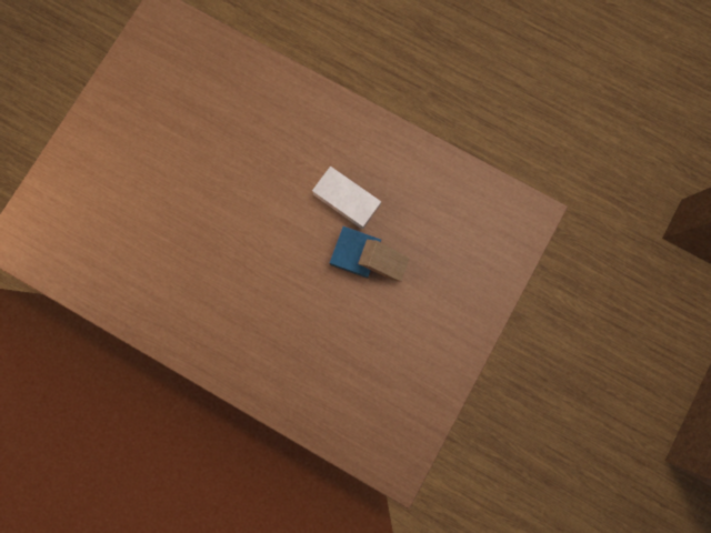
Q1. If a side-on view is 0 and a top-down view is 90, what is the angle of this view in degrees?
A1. Around 83°

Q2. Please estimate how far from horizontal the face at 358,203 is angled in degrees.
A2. Around 0°

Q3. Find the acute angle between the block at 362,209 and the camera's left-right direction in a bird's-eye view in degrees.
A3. Around 36°

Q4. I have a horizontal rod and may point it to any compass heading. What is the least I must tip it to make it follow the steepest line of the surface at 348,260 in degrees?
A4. Around 0°

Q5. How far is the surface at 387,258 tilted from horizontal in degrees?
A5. Around 41°

